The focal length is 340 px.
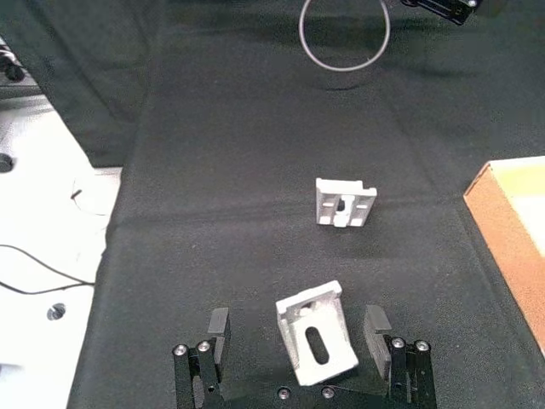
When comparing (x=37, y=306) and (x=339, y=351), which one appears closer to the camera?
(x=339, y=351)

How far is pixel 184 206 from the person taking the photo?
0.257 metres

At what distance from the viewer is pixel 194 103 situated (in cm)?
32.4

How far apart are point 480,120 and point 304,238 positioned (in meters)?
0.210

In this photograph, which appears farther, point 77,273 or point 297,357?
point 77,273

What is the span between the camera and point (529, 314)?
203 mm

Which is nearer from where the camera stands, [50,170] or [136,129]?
[136,129]

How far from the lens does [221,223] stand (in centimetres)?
24.8

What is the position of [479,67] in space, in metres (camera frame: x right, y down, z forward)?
(0.220, -0.146, 0.353)

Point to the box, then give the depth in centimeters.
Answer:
(511, 247), 21.3 centimeters

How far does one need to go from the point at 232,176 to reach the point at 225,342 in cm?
15.4

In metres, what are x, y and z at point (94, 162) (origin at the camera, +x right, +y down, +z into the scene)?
(-0.670, -0.163, 1.263)

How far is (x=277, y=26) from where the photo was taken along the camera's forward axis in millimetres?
401

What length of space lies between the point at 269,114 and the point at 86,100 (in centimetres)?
102.5

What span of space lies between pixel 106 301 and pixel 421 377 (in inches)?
7.38

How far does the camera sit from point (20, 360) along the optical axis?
0.735 metres

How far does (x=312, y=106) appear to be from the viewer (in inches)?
12.58

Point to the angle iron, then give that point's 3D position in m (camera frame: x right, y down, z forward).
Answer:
[317, 342], at (0.027, 0.081, 0.198)

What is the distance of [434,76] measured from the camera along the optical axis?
1.132 ft
